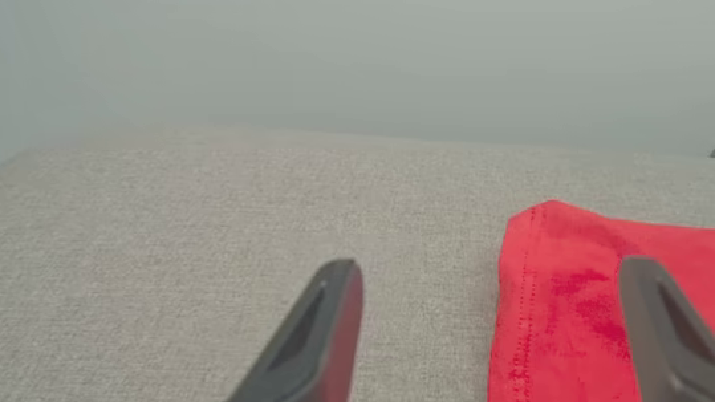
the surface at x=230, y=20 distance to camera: 710 mm
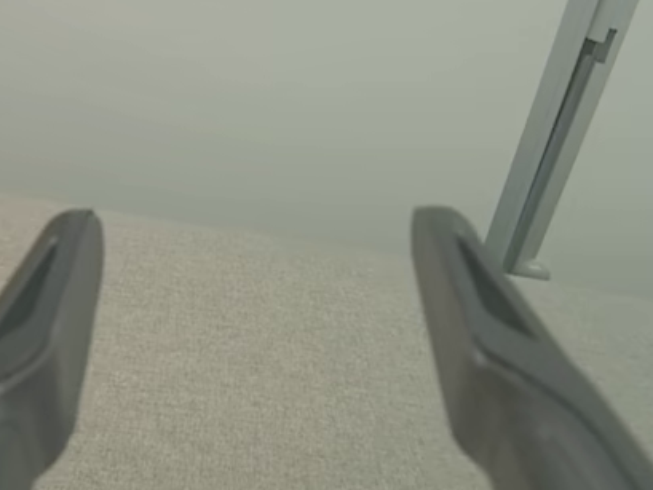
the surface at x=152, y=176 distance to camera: 766 mm
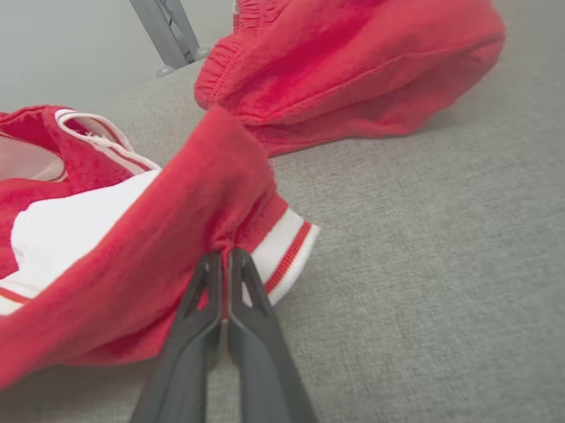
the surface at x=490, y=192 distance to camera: 161 mm
